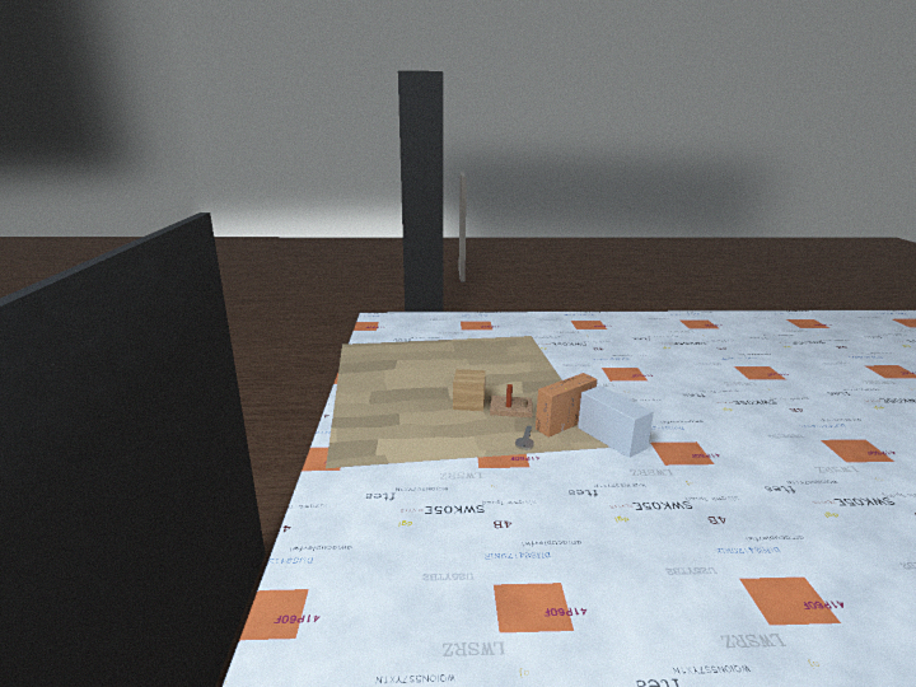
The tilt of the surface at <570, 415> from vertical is 0°.
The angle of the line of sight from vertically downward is 67°.
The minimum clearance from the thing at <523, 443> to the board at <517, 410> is 2.7 cm.
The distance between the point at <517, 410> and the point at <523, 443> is 7.9 cm.
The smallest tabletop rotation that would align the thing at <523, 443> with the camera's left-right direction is 74°.
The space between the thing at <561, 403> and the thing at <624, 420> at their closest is 0.6 cm.
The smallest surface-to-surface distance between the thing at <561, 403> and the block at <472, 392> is 8.6 cm.
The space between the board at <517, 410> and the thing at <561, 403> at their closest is 2.6 cm.
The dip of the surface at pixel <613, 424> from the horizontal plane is 90°.
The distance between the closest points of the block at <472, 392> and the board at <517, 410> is 1.0 cm.
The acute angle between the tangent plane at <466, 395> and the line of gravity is 0°.
